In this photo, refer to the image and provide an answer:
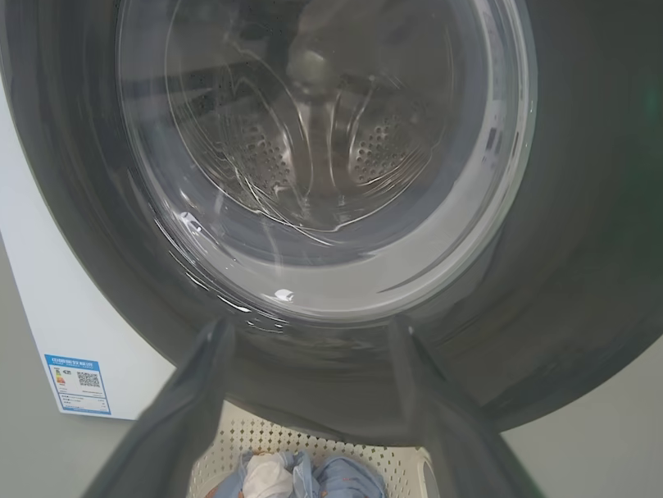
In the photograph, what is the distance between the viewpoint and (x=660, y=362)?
919mm

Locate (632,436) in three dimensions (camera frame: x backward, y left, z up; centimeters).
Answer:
(-70.5, -55.0, -34.2)

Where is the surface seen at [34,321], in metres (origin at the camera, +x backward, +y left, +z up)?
(-0.453, 0.348, -0.084)

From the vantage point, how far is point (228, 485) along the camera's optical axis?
47.3cm

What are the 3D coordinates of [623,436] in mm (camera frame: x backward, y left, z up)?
(-702, -530, -339)

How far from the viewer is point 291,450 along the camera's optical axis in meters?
0.518

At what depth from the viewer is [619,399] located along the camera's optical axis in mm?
786

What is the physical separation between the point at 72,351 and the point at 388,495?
43.6cm

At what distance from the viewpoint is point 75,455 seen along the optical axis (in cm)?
50.7

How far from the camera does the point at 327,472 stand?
473 mm

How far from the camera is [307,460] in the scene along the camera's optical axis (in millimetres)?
453

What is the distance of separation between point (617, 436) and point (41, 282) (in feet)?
3.045

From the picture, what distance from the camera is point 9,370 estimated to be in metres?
0.606

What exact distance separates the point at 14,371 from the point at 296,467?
495 mm

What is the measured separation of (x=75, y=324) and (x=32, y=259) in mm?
90

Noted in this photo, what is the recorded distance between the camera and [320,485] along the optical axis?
1.510ft

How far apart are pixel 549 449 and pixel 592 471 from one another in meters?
0.069
